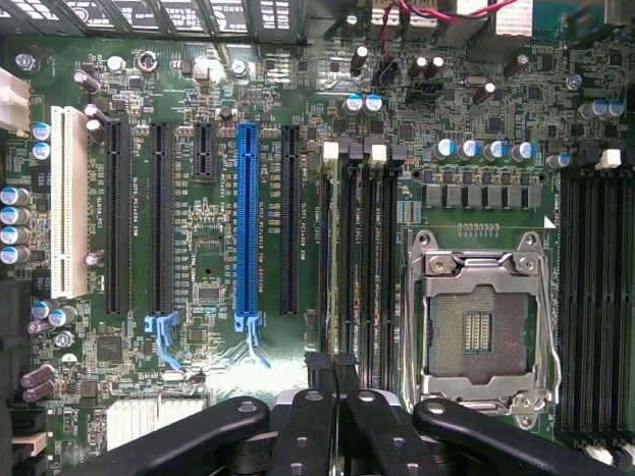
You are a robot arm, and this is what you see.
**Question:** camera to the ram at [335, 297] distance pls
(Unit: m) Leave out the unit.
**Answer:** 0.194

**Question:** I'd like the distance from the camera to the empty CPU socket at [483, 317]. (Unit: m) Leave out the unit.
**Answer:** 0.204

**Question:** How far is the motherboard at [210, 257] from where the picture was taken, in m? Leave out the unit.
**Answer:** 0.197

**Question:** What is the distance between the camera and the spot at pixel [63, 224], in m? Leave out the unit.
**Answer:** 0.180

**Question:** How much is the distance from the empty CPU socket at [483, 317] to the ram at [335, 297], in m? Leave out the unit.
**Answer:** 0.077

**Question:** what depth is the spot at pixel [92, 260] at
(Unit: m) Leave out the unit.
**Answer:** 0.182

